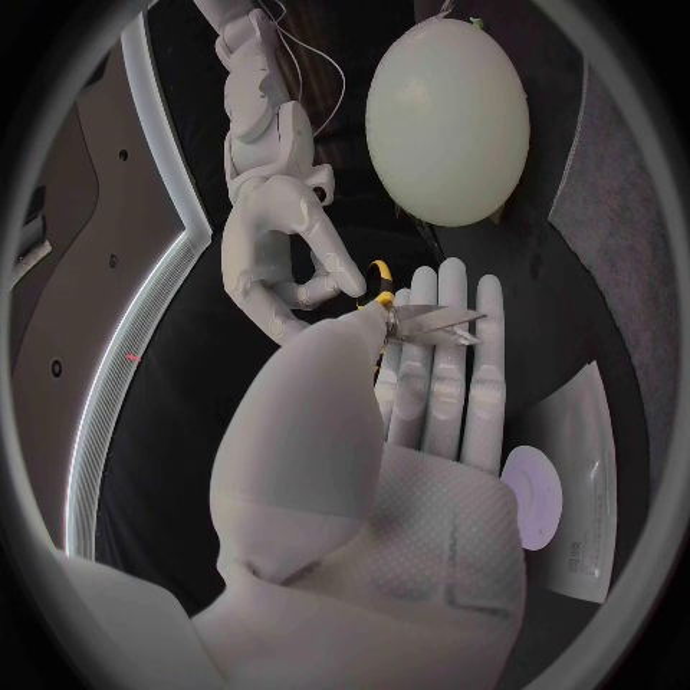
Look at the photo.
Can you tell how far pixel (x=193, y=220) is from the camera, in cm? Around 106.3cm.
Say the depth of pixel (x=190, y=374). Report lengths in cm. Around 68.9cm.
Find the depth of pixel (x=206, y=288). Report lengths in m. Around 0.963m.
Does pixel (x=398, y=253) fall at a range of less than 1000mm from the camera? Yes.
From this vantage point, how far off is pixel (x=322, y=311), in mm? Around 735mm.
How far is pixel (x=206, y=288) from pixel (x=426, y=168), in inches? Around 48.6in.
